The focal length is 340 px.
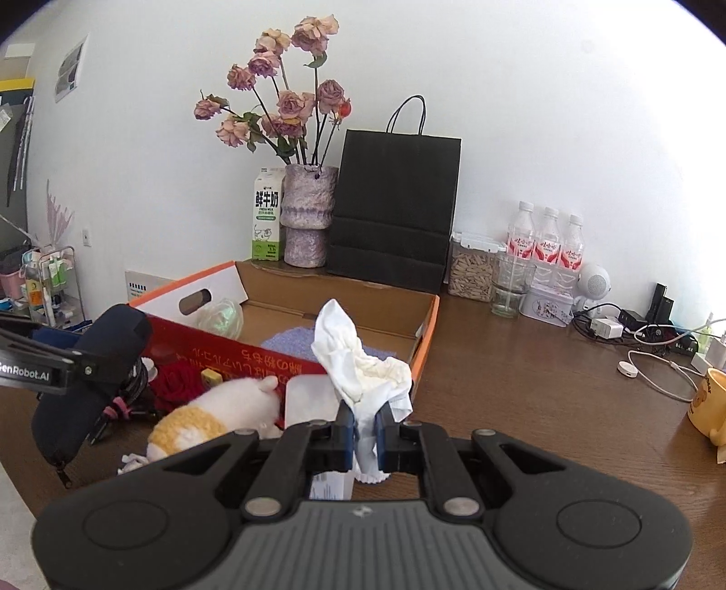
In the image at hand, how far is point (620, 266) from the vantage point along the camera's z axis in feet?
2.084

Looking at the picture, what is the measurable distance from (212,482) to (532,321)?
2.174 ft

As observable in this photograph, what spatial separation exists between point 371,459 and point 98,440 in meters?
0.276

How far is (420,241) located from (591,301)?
0.426m

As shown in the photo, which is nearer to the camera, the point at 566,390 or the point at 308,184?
the point at 566,390

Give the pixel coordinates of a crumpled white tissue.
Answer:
[359, 363]

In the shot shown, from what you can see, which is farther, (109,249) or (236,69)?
(109,249)

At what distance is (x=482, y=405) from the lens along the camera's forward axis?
35.0cm

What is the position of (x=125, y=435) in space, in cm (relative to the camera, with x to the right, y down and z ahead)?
(-21.8, 9.9, 24.1)

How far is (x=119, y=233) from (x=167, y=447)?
1.372m

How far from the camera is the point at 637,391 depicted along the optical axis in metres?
0.392

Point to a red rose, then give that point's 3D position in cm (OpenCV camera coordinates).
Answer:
(175,379), at (-17.6, 4.9, 27.8)

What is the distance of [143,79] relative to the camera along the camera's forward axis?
81.8 cm

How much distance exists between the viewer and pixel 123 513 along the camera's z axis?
0.044 m

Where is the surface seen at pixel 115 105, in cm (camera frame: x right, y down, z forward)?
(-105.3, -94.4, 89.3)

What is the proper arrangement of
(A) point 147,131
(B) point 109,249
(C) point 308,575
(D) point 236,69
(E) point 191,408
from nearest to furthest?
(C) point 308,575, (E) point 191,408, (D) point 236,69, (A) point 147,131, (B) point 109,249

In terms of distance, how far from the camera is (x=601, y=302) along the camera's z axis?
649mm

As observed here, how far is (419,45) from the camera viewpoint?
1.936 feet

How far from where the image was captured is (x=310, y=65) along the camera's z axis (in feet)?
1.530
